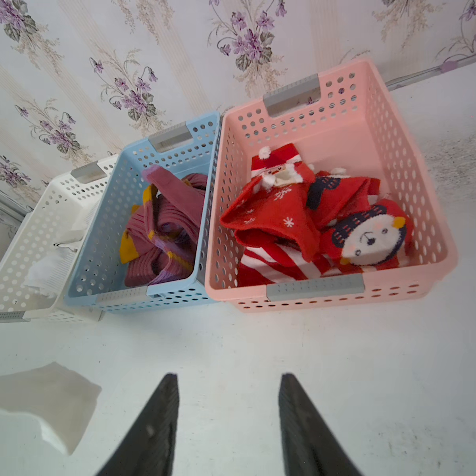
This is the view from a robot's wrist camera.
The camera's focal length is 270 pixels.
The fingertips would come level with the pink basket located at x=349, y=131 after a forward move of 14.4 inches.
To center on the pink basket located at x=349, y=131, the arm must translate right.
